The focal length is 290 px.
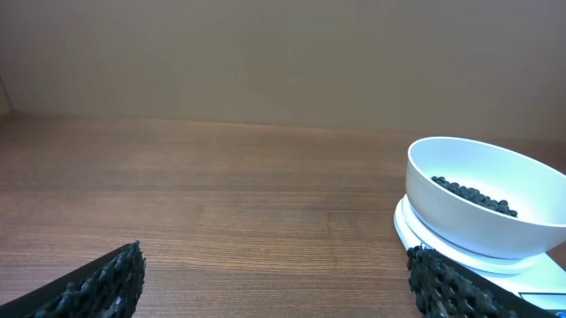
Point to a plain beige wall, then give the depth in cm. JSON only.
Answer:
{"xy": [264, 53], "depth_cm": 55.3}

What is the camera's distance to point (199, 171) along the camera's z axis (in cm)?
44.4

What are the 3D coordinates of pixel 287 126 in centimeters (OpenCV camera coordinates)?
(0.8, -7.1, 62.2)

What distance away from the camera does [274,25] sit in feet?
1.735

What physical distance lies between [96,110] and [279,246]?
518 mm

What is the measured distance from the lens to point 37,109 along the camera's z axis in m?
0.593

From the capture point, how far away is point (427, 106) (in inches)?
24.09

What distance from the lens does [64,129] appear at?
528 mm

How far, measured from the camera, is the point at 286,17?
52.2cm

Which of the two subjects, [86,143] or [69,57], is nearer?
[86,143]

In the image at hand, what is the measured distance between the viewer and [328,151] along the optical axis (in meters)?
0.533

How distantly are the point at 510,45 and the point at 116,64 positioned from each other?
0.770 metres

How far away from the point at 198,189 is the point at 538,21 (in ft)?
2.229

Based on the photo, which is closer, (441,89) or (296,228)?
(296,228)

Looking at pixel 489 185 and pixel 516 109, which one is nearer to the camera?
pixel 489 185

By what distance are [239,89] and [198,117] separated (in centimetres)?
10.8

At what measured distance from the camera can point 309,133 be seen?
1.962ft

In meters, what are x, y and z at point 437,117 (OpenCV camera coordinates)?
(0.336, -0.092, 0.625)
